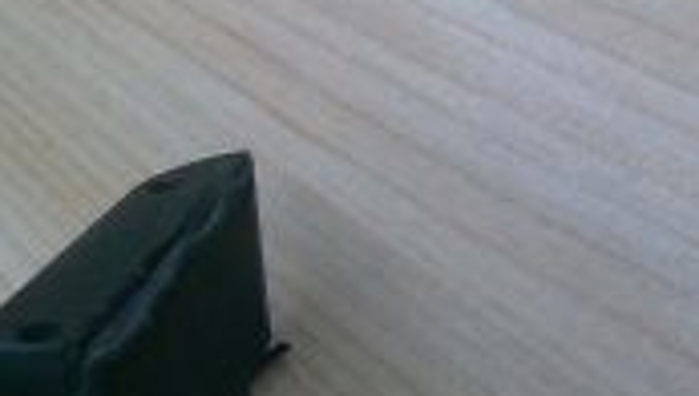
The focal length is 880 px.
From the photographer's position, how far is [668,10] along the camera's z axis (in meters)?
0.117

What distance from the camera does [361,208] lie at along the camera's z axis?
0.113 meters

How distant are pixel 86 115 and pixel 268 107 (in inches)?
0.96

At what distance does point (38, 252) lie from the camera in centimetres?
11.8

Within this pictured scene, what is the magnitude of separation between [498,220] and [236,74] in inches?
1.66

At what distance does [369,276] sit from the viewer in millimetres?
109

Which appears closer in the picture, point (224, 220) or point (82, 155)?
point (224, 220)

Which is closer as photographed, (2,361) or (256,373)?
(2,361)

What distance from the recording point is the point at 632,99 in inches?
4.41

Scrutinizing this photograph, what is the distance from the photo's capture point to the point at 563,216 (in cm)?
10.7

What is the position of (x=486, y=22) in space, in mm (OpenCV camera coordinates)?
(19, -25, 121)

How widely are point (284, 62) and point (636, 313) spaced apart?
5.8 cm

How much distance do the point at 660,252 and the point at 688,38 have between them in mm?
32

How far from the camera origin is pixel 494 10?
0.122m

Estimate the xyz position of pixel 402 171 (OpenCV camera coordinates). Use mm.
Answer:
(7, -3, 114)

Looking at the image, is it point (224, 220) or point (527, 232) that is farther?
point (527, 232)

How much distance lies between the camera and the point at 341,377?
104 millimetres

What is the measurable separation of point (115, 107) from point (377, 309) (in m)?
0.047

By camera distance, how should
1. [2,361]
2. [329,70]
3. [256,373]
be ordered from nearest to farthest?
[2,361]
[256,373]
[329,70]

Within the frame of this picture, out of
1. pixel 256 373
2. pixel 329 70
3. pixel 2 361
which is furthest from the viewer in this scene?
pixel 329 70

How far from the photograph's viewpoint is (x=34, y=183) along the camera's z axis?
0.403ft

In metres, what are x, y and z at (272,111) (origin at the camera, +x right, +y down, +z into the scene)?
(-0.010, -0.012, 0.121)
